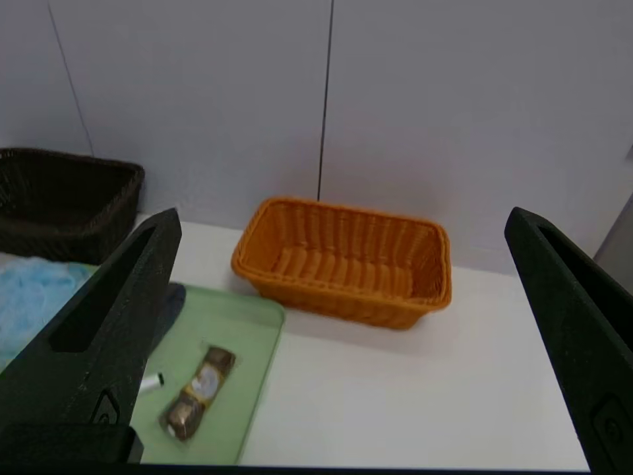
Prompt: Camera distance of the basket at (352, 264), in cm? Round it.
Response: roughly 70 centimetres

Prompt: Okay, and how long is the basket at (352, 264), in cm? Round it.
Response: roughly 29 centimetres

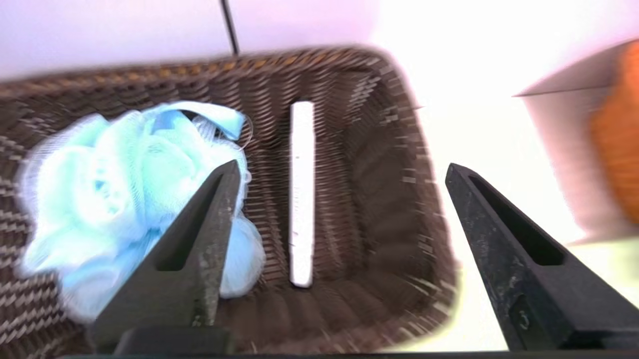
Prompt: Camera distance of the basket at (373, 303), in cm? Round it.
Response: roughly 22 centimetres

Prompt: Okay, and how long is the white marker, in cm? Round it.
Response: roughly 15 centimetres

